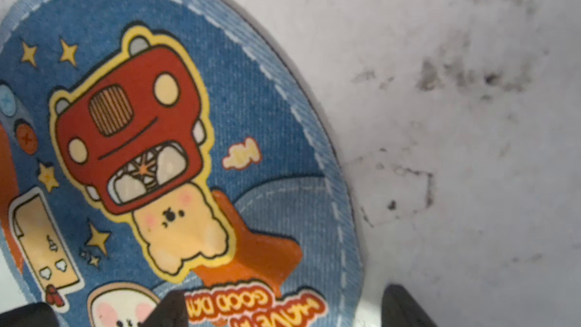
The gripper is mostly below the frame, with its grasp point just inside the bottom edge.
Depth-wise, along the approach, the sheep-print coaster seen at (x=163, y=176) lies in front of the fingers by 3.2 centimetres.
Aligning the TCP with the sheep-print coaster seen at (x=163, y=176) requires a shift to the left.
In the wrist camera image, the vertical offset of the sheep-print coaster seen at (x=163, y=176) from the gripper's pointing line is 2.1 centimetres up.
